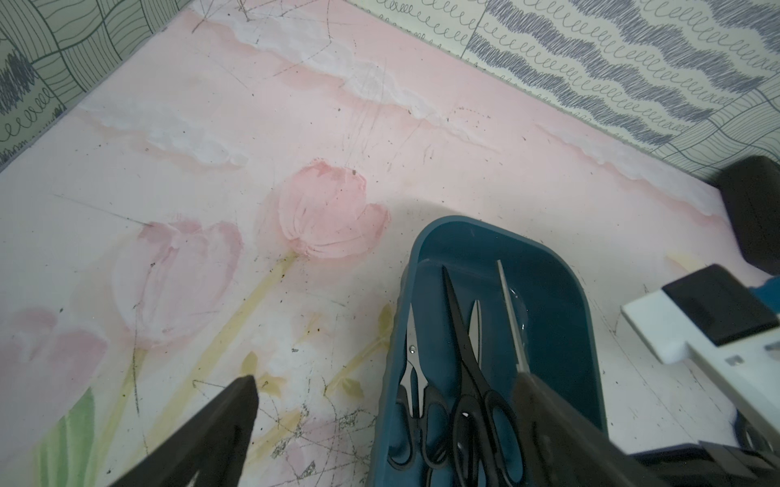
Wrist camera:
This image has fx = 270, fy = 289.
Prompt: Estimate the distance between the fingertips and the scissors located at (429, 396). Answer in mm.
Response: roughly 160 mm

